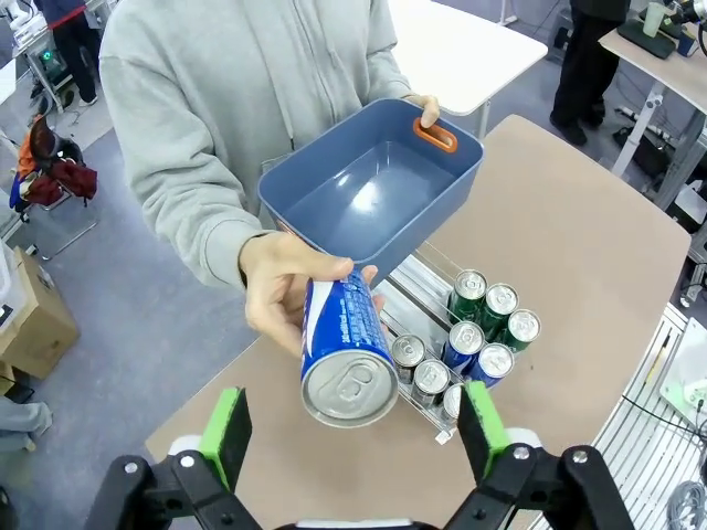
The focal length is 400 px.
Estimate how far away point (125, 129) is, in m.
0.431
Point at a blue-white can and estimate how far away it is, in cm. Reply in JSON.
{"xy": [347, 351], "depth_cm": 20.5}
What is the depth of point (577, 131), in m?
2.034
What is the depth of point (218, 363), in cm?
163.1
